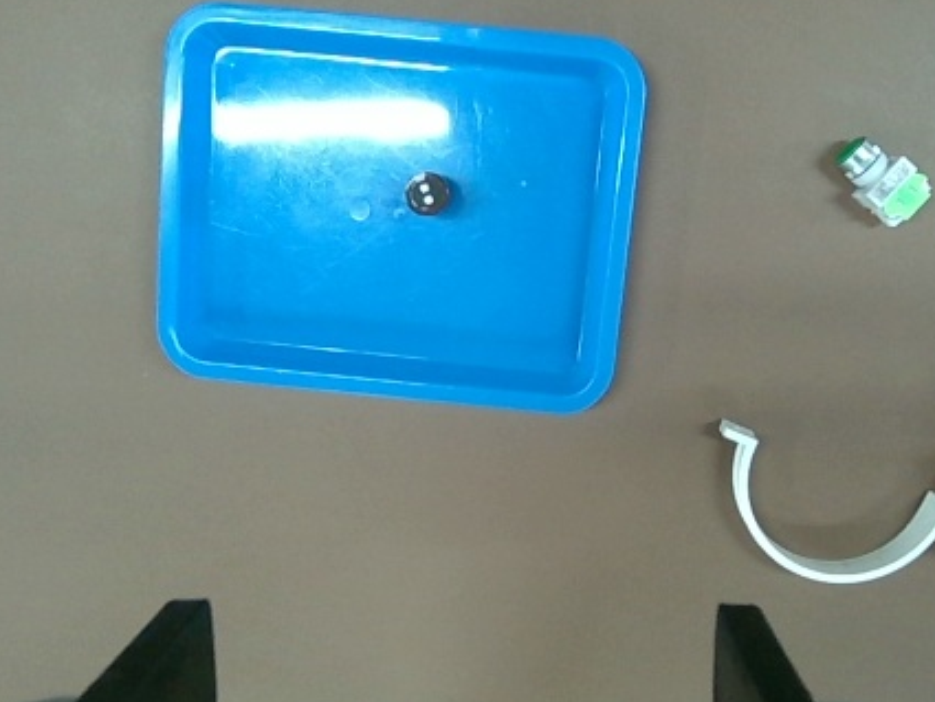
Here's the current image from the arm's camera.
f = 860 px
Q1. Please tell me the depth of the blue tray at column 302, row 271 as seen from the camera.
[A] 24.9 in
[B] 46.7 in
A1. [A]

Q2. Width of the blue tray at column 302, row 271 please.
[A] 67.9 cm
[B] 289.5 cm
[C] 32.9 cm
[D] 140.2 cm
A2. [C]

